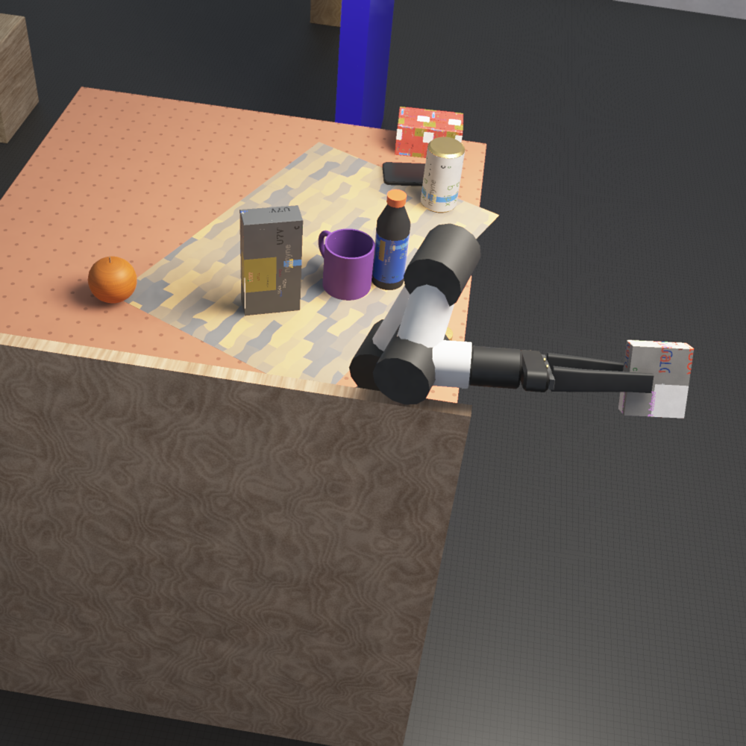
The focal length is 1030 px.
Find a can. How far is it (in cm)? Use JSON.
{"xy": [442, 174], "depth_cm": 179.7}
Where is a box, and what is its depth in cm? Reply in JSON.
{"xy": [271, 259], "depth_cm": 154.9}
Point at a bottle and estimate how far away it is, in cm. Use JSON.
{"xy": [391, 242], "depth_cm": 162.1}
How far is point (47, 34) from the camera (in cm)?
380.0
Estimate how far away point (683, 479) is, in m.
2.46
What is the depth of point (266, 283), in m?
1.58
